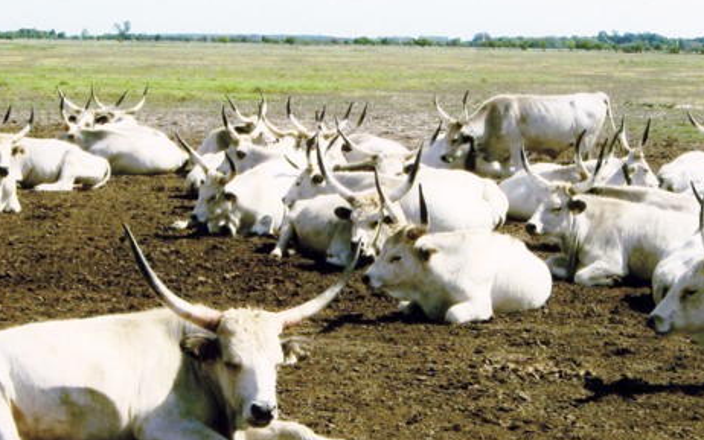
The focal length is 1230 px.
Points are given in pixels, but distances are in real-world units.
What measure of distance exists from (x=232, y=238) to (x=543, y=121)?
9.19m

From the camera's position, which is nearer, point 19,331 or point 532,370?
point 19,331

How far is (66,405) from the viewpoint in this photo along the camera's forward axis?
710 cm

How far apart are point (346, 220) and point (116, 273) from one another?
2549 mm

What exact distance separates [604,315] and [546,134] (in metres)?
11.6

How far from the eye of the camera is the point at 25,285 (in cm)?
1273

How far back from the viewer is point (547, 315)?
38.3 ft

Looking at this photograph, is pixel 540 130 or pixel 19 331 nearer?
pixel 19 331

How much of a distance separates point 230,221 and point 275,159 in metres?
3.00

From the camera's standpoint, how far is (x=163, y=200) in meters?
19.0

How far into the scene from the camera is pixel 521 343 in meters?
10.6

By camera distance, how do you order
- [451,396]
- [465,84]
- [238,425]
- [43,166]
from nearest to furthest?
[238,425], [451,396], [43,166], [465,84]

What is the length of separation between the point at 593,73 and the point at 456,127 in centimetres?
5086

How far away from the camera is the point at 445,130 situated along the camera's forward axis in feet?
74.6

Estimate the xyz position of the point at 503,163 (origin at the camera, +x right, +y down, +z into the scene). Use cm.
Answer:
(279, -104, 2268)

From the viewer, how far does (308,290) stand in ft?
41.9

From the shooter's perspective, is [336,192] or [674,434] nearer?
[674,434]

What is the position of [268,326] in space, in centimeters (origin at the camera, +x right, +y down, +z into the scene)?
(-48, 62, 719)

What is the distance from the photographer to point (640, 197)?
1411cm

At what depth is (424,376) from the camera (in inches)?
374

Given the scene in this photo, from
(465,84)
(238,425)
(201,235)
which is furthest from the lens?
(465,84)

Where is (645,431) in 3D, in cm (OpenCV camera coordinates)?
(194, 140, 821)

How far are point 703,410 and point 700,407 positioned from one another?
0.08 metres
